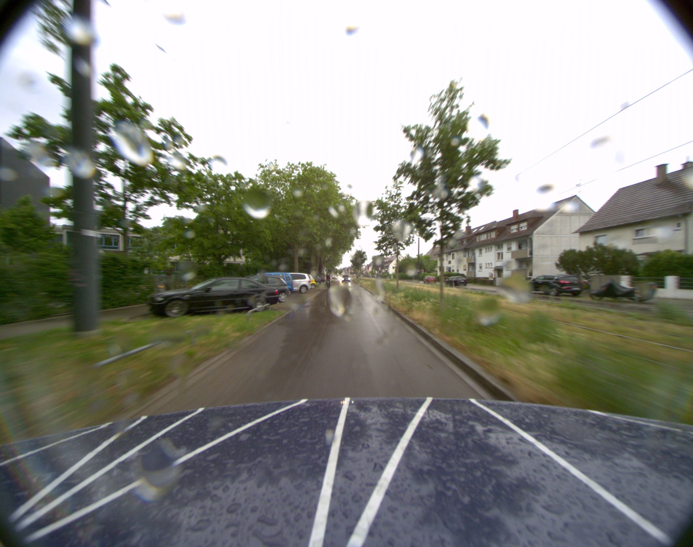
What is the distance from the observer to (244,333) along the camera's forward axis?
6.23 metres

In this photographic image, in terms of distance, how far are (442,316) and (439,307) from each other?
509 mm

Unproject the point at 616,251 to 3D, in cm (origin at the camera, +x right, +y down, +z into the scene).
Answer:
(2090, -193, 1890)

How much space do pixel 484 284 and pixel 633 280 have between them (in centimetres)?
1680

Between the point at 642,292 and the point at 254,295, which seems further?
the point at 642,292

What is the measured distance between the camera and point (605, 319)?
29.6ft

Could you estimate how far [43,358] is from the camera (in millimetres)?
4255

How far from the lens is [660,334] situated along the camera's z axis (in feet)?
22.8

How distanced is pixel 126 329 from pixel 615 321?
15379 millimetres

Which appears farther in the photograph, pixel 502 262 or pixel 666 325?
pixel 502 262

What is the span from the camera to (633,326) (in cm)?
777

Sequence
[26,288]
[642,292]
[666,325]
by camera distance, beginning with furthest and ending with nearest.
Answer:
[642,292]
[666,325]
[26,288]

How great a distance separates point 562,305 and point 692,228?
16.4 meters

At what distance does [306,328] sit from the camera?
24.9 ft

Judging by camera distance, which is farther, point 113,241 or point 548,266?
point 113,241

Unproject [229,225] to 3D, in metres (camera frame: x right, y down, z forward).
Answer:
(-7.90, -3.39, 16.22)

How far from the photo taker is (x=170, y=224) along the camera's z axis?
15.7 metres

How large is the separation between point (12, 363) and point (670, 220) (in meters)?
34.5

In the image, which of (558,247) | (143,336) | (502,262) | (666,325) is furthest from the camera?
(502,262)

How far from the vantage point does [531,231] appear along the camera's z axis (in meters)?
32.6

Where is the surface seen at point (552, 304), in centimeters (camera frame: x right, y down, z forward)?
(1041, 143, 1238)

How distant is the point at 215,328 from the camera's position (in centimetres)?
688

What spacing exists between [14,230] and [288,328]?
20.7m
